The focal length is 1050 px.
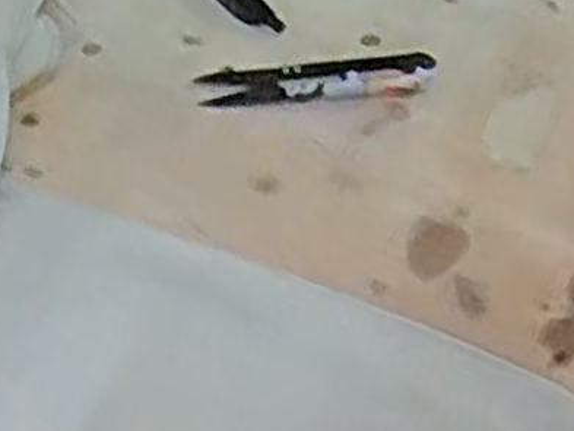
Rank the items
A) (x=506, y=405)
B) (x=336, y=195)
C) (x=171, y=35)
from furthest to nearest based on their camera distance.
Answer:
(x=171, y=35), (x=336, y=195), (x=506, y=405)

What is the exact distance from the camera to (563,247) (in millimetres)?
416

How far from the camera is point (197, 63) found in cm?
46.0

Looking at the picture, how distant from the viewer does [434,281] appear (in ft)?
1.305

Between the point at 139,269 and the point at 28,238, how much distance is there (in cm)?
4.1

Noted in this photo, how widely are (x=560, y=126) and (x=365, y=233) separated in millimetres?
113

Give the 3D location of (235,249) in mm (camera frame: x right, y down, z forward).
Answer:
(-19, 13, 393)

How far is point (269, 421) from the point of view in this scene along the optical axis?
34.1 centimetres

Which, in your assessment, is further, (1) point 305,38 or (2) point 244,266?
(1) point 305,38

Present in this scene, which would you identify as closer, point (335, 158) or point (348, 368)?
point (348, 368)

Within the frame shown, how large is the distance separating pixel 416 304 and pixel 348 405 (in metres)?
0.055

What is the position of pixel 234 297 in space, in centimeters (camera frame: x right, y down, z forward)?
(-1.9, 2.9, 37.5)

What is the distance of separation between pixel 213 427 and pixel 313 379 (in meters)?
0.040

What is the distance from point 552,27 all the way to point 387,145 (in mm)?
125

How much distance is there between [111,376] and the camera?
338 millimetres

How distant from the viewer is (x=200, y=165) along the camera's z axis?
418 mm

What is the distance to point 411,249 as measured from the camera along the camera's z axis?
40.4cm

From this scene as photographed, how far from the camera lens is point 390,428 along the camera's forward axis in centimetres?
34.6

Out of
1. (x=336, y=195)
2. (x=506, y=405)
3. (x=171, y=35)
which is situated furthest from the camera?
(x=171, y=35)

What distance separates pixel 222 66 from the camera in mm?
460

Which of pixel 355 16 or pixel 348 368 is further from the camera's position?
pixel 355 16

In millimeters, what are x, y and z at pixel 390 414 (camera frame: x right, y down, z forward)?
(34, 66, 350)
